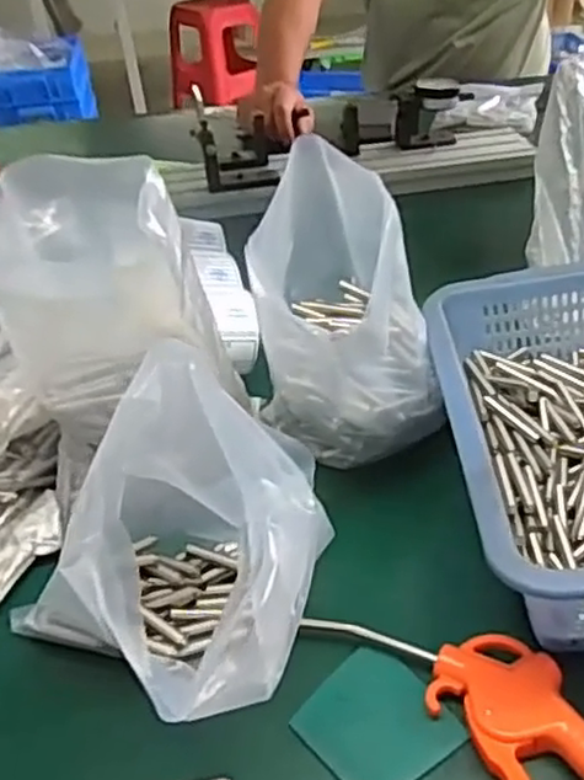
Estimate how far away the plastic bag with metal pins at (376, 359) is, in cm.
53.4
